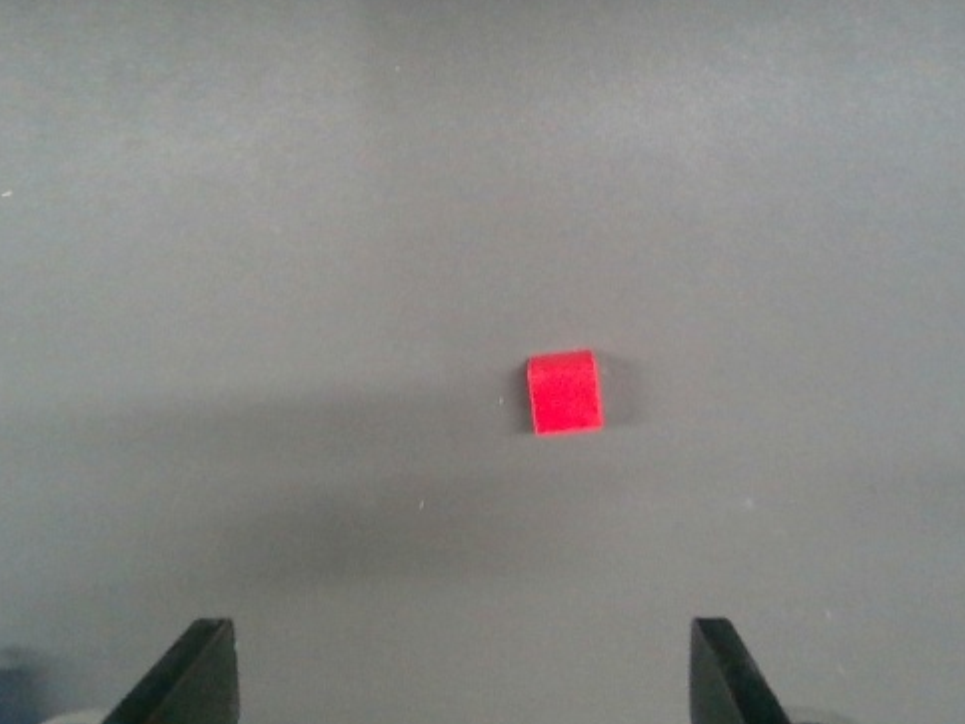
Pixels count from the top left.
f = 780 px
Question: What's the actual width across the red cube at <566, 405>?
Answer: 3.8 cm

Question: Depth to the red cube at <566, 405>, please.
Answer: 40.8 cm

